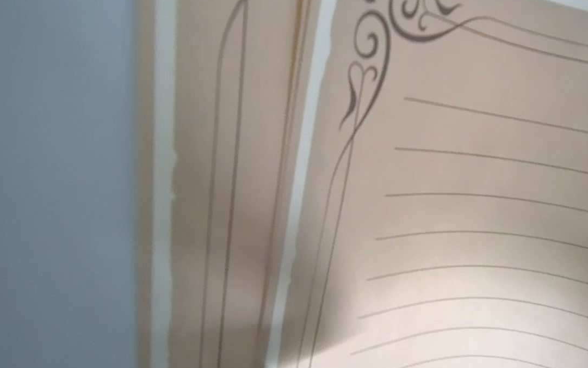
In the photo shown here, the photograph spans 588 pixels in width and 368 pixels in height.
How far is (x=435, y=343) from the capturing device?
0.402ft

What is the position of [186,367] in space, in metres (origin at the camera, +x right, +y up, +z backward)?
(-0.022, -0.036, -0.077)

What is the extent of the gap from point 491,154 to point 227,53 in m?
0.081

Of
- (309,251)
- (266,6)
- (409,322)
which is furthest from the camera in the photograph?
(409,322)

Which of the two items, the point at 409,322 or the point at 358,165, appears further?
the point at 409,322

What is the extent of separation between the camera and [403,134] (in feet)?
0.297

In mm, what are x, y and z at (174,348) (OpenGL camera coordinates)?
(-24, -31, -75)

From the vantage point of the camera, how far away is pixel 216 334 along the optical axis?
79 millimetres

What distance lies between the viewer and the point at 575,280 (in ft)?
0.392

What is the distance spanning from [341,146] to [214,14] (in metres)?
0.037

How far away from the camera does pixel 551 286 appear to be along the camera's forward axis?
121 mm

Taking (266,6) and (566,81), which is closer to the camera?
(266,6)

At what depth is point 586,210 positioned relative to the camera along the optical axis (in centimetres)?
11.2

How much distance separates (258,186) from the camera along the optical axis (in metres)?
0.075

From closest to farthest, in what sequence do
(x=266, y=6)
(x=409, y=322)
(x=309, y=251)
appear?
(x=266, y=6), (x=309, y=251), (x=409, y=322)

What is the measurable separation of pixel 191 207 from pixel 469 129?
75mm

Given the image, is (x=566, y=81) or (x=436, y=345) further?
(x=436, y=345)

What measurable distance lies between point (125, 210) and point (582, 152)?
0.409ft

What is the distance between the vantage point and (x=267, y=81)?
0.070 metres

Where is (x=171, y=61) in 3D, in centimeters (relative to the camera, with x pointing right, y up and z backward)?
(-1.9, 1.8, -6.1)

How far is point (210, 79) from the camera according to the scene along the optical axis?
6.4cm

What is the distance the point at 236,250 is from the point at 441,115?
61mm

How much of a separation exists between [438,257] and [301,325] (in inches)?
1.91
